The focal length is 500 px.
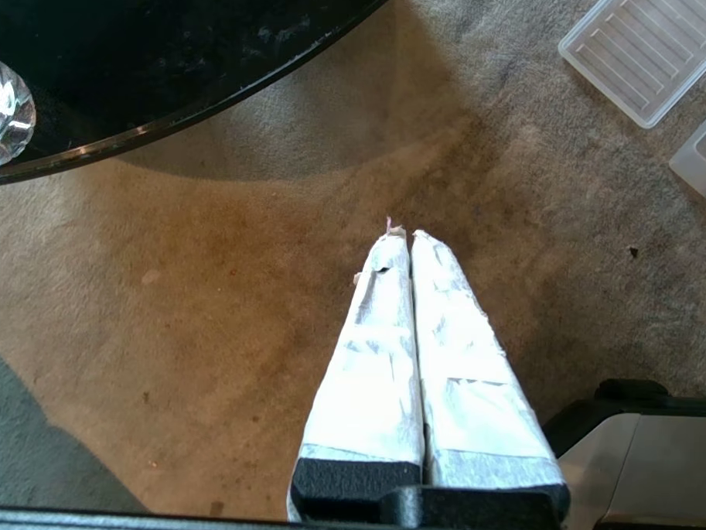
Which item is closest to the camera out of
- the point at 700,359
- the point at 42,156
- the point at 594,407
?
the point at 42,156

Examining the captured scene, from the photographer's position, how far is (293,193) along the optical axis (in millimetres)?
722

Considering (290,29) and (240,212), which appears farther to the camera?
(240,212)

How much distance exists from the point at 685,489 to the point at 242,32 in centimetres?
51.8

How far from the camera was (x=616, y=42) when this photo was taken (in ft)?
2.373

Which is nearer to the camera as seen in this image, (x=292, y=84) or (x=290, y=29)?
(x=290, y=29)

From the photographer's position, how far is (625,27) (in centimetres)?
72.5

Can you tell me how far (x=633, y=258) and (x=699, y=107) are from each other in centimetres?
24.4

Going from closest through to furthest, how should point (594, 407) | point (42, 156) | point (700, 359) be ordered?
1. point (42, 156)
2. point (594, 407)
3. point (700, 359)

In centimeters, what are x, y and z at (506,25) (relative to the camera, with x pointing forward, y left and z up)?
(73.4, -22.5, 35.2)

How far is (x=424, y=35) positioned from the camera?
29.00 inches

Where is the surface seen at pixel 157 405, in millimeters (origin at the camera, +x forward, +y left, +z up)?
(702, 275, -198)

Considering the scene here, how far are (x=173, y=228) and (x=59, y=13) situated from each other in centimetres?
44.4

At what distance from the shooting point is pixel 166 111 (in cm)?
29.3

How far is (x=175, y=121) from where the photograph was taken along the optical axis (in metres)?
0.293

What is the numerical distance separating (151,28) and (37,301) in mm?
573

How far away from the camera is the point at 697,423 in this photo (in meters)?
0.443

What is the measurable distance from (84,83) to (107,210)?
0.479 metres

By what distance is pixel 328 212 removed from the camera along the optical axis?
71.8 centimetres

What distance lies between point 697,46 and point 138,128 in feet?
2.616

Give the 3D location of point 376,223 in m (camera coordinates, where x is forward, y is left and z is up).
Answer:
(0.714, -0.034, 0.059)

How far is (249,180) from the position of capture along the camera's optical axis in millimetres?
726
